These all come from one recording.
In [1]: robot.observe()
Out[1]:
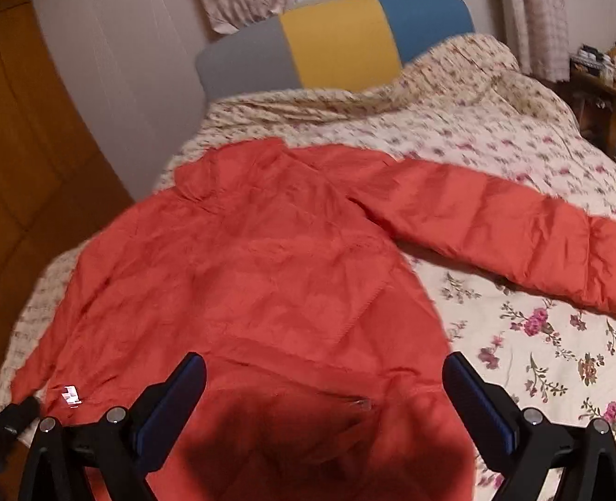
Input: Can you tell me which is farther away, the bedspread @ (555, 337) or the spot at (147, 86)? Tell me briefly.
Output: Farther: the spot at (147, 86)
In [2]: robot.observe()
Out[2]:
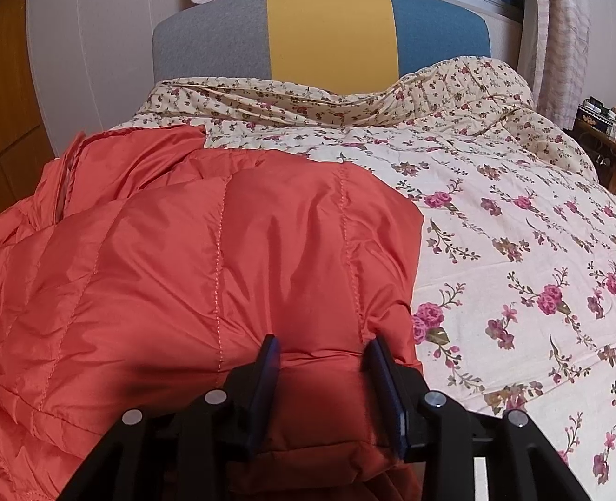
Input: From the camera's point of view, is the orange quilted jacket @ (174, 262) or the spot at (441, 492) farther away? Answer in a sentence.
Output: The orange quilted jacket @ (174, 262) is deeper.
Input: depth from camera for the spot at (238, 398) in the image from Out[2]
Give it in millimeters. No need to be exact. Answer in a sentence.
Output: It's 71 mm away.
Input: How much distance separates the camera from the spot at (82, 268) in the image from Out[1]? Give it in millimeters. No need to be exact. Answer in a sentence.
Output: Its depth is about 391 mm.
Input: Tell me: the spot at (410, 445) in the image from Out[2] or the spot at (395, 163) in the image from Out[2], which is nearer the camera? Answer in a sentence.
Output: The closer one is the spot at (410, 445) in the image from Out[2].
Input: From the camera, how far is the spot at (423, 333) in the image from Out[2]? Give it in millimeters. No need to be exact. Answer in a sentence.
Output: The depth is 133 mm.
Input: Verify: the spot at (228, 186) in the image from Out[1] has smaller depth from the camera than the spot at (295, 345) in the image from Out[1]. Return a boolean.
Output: False
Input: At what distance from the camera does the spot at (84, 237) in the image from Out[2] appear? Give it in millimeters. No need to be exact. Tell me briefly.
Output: 127 mm, roughly.
